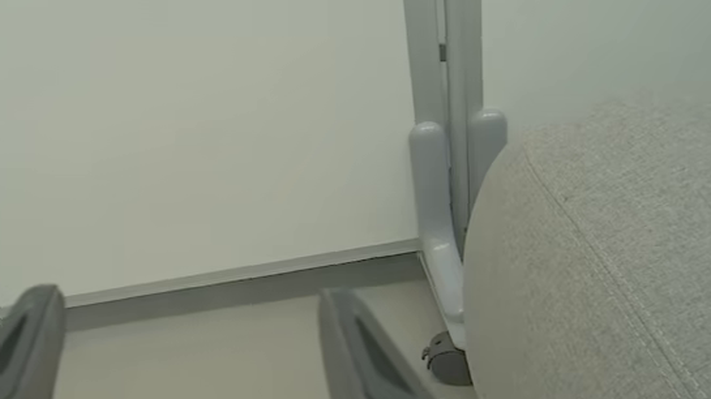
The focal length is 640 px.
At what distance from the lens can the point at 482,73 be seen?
0.792 metres

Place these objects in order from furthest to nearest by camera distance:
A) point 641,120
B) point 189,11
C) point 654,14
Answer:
point 654,14 > point 189,11 > point 641,120

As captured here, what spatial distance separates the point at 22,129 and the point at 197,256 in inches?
11.37

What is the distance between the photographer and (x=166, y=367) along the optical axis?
32.60 inches

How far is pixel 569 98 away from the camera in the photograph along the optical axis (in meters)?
0.817

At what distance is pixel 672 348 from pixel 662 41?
1.797 ft

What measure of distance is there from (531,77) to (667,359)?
51.5 cm

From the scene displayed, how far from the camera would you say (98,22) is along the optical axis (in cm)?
70.2

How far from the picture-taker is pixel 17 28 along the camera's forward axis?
0.686 meters

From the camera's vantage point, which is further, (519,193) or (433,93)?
(433,93)

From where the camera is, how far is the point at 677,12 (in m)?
0.786

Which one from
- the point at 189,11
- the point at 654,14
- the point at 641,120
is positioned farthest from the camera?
the point at 654,14

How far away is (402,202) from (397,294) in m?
0.130

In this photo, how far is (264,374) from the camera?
2.619 ft

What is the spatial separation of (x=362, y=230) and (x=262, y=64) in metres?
0.256

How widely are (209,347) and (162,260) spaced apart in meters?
0.138

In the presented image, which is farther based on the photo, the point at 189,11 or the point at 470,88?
the point at 470,88

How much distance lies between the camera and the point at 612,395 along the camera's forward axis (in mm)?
344

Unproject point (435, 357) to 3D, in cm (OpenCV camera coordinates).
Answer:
(8.4, 17.7, 75.0)

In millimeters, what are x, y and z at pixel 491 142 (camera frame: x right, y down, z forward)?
(147, -63, 818)

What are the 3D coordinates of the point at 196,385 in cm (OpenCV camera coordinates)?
(-19.9, 24.0, 79.1)

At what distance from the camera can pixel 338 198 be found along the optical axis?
0.845 metres

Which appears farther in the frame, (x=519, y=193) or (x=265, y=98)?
(x=265, y=98)
